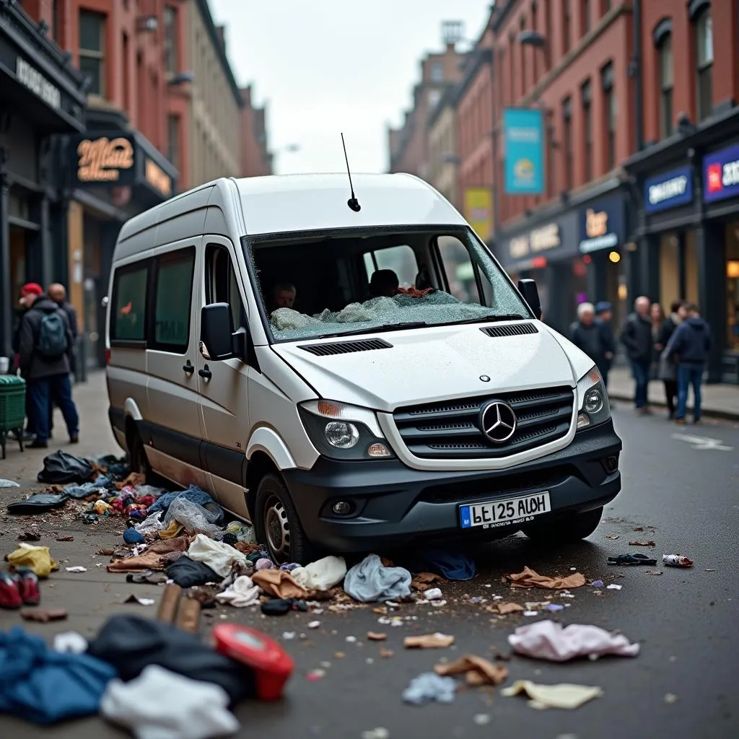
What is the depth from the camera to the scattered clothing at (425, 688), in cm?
434.0
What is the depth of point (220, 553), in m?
6.51
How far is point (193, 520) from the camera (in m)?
7.56
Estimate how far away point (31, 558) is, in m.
6.45
